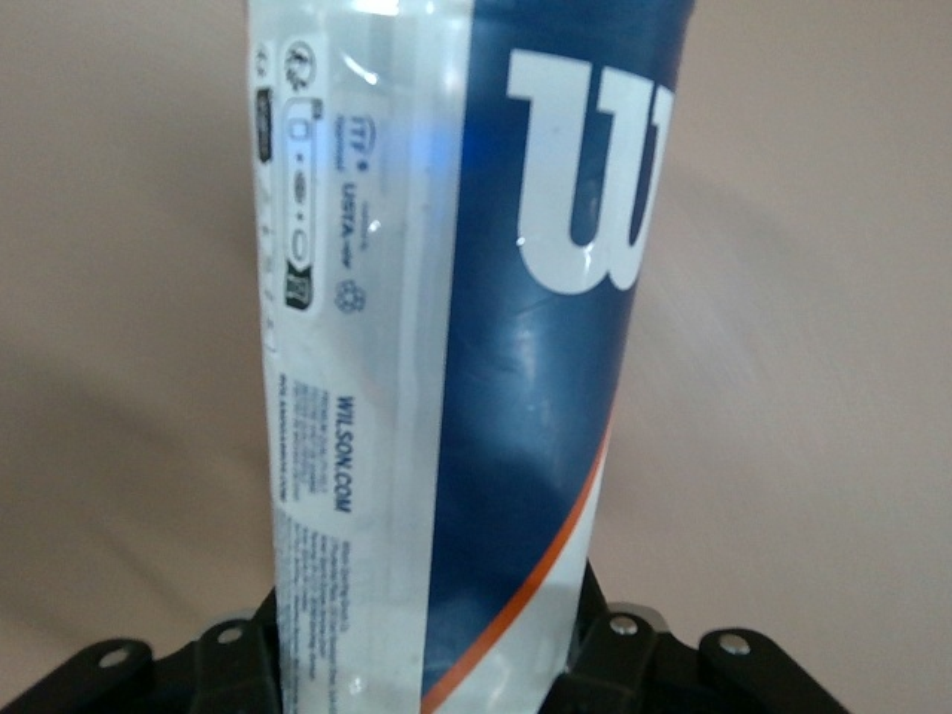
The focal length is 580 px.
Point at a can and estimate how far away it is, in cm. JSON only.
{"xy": [461, 341], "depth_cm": 8.2}
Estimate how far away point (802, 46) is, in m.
0.17
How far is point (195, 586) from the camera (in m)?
0.22
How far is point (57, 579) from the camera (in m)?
0.23
